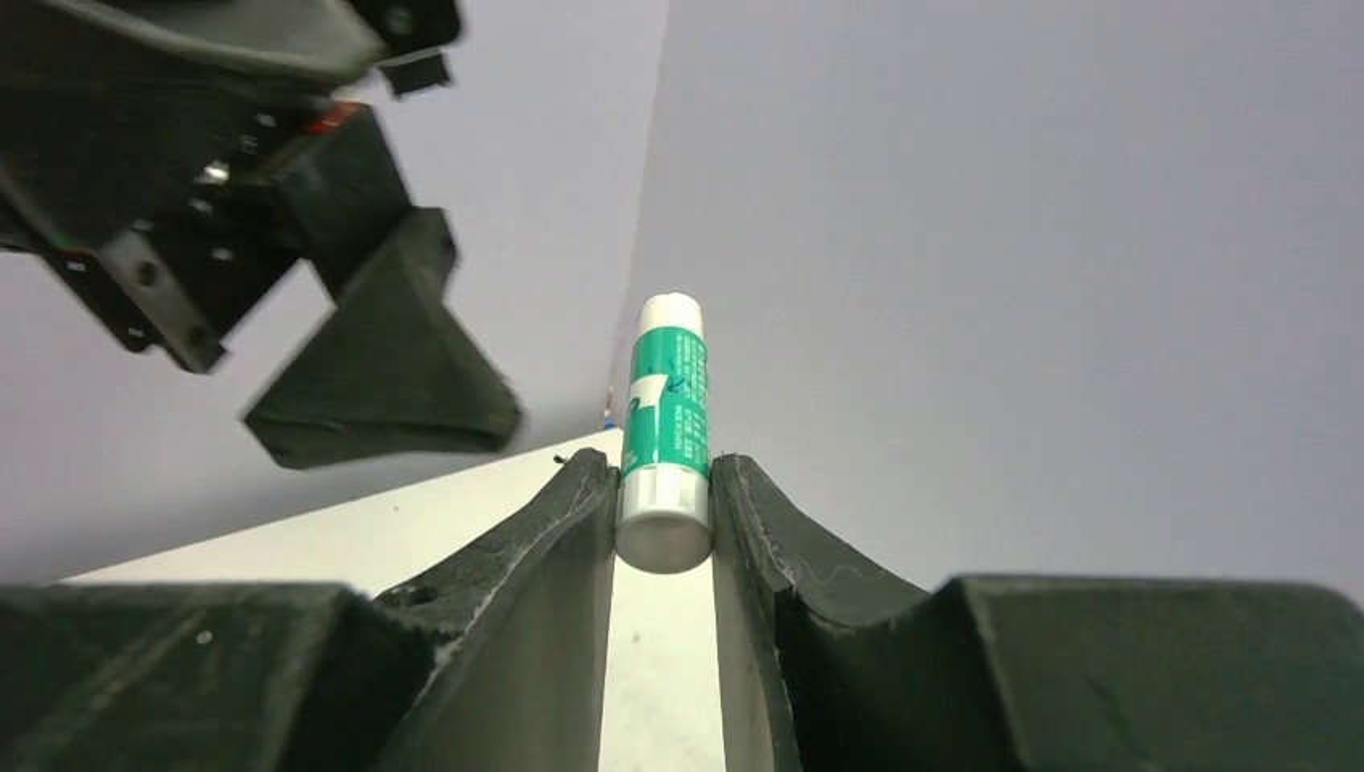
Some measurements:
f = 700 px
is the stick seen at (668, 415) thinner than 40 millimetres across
yes
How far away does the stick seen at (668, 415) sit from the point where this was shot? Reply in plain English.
The z-distance from the camera to the stick seen at (668, 415) is 5.7 inches.
